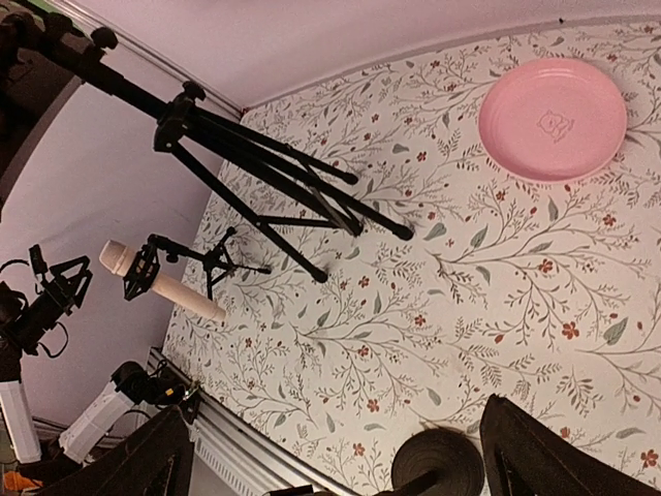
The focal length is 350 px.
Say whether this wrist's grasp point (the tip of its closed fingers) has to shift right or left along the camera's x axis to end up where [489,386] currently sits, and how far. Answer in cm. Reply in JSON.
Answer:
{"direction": "right", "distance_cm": 16.7}

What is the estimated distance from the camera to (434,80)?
52.7cm

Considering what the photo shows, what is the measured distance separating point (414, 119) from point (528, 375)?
0.407m

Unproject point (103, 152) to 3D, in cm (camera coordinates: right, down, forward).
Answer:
(-57.4, -23.5, 73.8)

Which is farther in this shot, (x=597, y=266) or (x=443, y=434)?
(x=443, y=434)

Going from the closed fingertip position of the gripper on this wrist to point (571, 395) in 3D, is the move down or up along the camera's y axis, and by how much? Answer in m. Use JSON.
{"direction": "down", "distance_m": 0.095}

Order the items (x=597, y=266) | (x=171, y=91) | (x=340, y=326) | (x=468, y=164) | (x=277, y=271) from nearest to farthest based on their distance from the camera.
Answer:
(x=597, y=266)
(x=468, y=164)
(x=340, y=326)
(x=277, y=271)
(x=171, y=91)

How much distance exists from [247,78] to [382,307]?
0.703 meters

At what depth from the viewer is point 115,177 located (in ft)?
2.522

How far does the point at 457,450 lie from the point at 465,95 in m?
0.479

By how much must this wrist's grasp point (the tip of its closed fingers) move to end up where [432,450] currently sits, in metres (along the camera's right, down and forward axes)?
(0.108, 0.171, 0.237)

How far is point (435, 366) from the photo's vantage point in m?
0.380

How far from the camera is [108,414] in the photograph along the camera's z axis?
56.0 centimetres

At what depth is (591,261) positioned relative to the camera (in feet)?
0.988

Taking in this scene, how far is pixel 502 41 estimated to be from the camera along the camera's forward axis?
45.9 cm

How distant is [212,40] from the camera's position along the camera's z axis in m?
0.706

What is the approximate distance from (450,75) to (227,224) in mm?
563

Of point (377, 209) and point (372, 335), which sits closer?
point (372, 335)

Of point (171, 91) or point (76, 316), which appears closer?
point (76, 316)

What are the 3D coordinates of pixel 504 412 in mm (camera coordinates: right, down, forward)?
(49, 47, 84)

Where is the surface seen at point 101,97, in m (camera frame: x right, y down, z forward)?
(-0.587, -0.377, 0.711)

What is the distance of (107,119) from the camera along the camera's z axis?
28.88 inches

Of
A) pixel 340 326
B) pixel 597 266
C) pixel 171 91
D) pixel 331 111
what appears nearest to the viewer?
pixel 597 266

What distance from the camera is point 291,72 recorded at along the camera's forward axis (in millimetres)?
776

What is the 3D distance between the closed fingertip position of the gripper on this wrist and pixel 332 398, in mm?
392

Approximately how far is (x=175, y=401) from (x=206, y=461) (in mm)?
147

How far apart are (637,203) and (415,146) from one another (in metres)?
0.324
